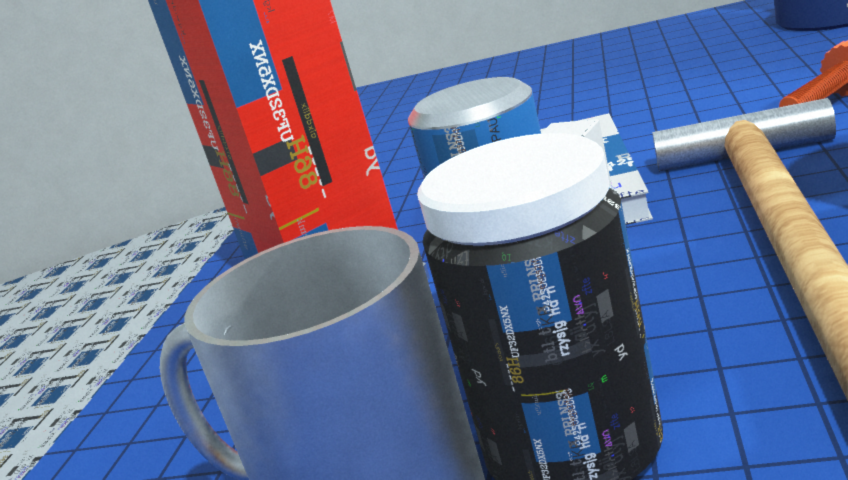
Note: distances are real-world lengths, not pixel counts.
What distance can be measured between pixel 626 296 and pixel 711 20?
0.726m

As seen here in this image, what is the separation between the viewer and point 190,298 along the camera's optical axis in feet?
1.968

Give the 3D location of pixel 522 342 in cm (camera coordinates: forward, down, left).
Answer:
(29.1, 3.4, -3.3)

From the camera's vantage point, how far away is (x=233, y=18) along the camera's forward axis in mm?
479

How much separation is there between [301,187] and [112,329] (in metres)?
2.279

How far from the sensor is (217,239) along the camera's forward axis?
3.117 metres

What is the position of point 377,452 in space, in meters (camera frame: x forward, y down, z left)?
(0.277, 0.068, 0.015)

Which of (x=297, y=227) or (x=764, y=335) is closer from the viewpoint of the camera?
(x=764, y=335)

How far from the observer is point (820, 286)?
0.366m

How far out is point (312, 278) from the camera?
337 mm

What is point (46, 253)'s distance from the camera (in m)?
3.311

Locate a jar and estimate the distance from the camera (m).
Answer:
(543,309), 0.284 m

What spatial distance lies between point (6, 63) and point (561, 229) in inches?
127.47

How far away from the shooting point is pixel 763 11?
0.914m

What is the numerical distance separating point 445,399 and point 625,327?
0.219 feet

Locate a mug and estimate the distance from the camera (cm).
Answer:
[327,375], 26.4 cm

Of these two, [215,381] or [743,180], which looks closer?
[215,381]

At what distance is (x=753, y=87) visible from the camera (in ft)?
2.293

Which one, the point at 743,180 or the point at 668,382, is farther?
the point at 743,180
